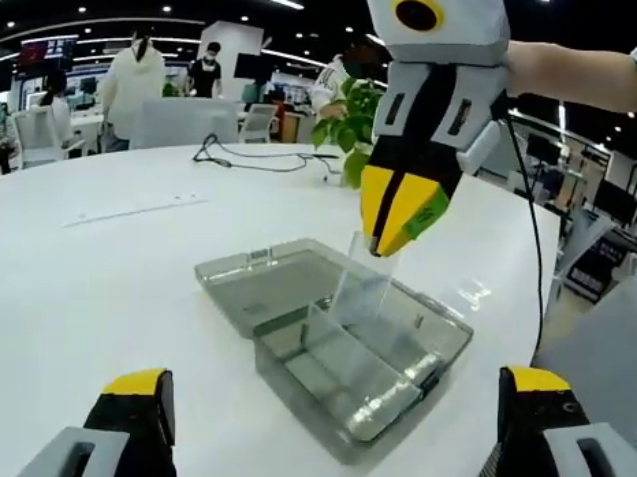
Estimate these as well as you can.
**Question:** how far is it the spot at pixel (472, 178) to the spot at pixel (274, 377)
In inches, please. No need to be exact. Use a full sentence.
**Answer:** The actual distance between the spot at pixel (472, 178) and the spot at pixel (274, 377) is close to 68 inches.

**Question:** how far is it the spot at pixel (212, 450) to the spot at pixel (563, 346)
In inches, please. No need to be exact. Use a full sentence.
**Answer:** The actual distance between the spot at pixel (212, 450) and the spot at pixel (563, 346) is close to 14 inches.

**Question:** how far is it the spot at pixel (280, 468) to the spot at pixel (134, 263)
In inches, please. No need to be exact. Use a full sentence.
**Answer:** The actual distance between the spot at pixel (280, 468) and the spot at pixel (134, 263) is close to 11 inches.

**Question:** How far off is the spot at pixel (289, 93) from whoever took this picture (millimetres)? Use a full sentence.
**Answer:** The spot at pixel (289, 93) appears at a camera distance of 5416 millimetres.

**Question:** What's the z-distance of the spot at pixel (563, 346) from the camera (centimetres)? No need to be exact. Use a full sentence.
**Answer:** Looking through the camera, the spot at pixel (563, 346) is about 22 centimetres away.

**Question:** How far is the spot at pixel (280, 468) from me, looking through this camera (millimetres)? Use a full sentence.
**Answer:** In camera coordinates, the spot at pixel (280, 468) has a depth of 143 millimetres.

